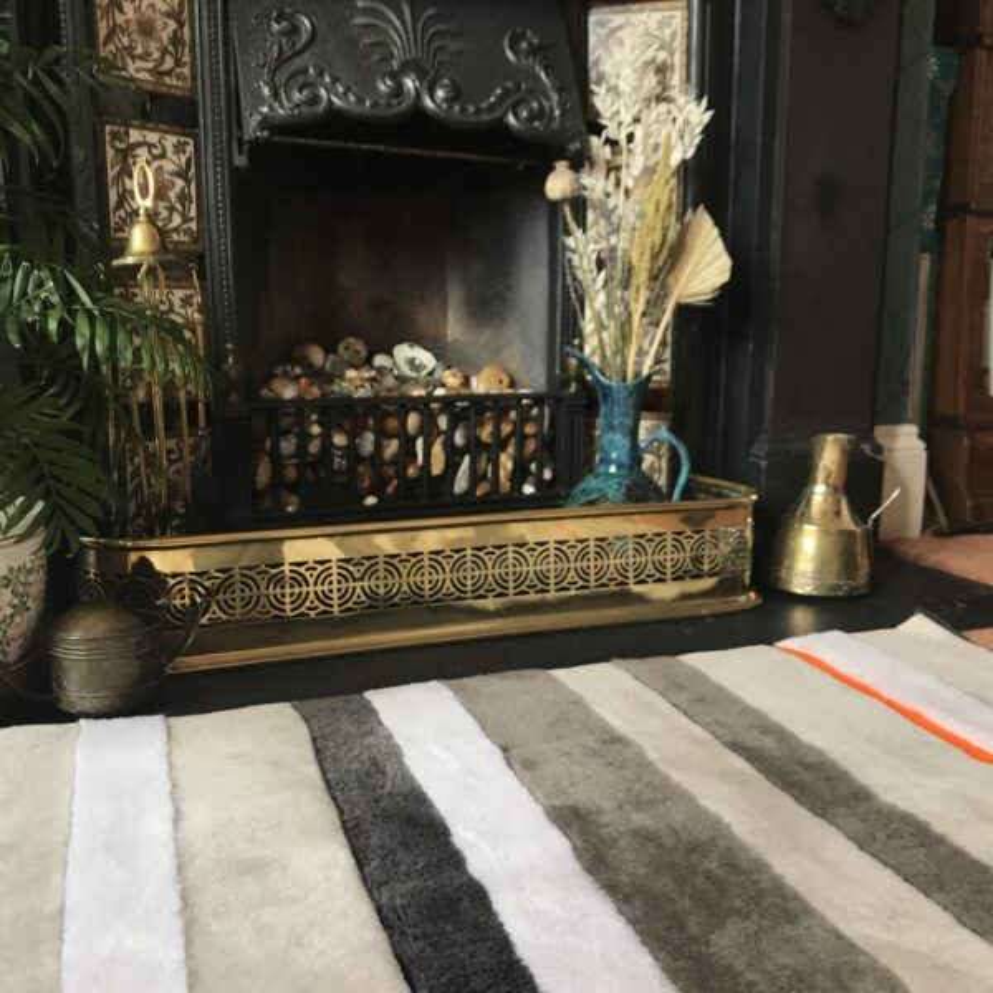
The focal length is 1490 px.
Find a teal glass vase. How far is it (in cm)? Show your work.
Position in the image: (624, 447)
Opposite edges: (586, 356), (634, 502)
Apparent size = sqrt((634 - 586)^2 + (502 - 356)^2) = 154 px
Actual size: about 18.6 cm
Depth = focal length * actual size / apparent size = 1490 * 18.6 / 154 = 180.0 cm
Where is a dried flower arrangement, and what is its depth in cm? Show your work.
Position in the image: (636, 212)
Opposite edges: (636, 378), (639, 33)
Apparent size = sqrt((639 - 636)^2 + (378 - 33)^2) = 345 px
Actual size: about 42.1 cm
Depth = focal length * actual size / apparent size = 1490 * 42.1 / 345 = 181.8 cm
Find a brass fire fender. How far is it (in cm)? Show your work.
Position in the image: (442, 576)
Opposite edges: (85, 596), (750, 551)
Apparent size = sqrt((750 - 85)^2 + (596 - 551)^2) = 667 px
Actual size: about 75.0 cm
Depth = focal length * actual size / apparent size = 1490 * 75.0 / 667 = 167.5 cm
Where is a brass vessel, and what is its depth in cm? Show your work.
Position in the image: (823, 530)
Opposite edges: (818, 594), (831, 434)
Apparent size = sqrt((831 - 818)^2 + (594 - 434)^2) = 161 px
Actual size: about 19.8 cm
Depth = focal length * actual size / apparent size = 1490 * 19.8 / 161 = 183.2 cm
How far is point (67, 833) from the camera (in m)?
1.211
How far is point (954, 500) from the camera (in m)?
2.297
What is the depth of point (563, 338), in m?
1.960
